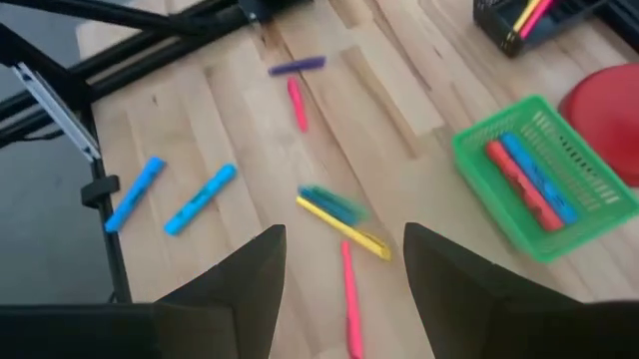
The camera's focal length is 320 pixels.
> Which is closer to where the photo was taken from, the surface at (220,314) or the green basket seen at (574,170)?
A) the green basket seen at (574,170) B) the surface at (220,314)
B) the surface at (220,314)
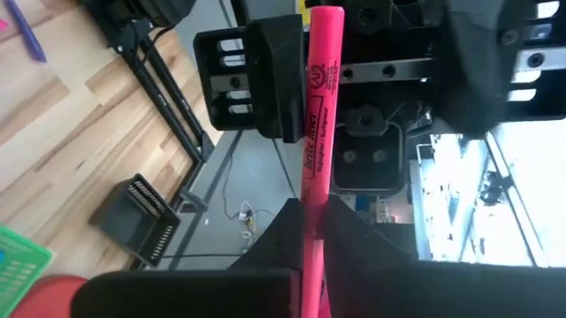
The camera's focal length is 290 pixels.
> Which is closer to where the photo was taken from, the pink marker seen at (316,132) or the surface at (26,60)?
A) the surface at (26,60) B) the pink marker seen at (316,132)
B) the pink marker seen at (316,132)
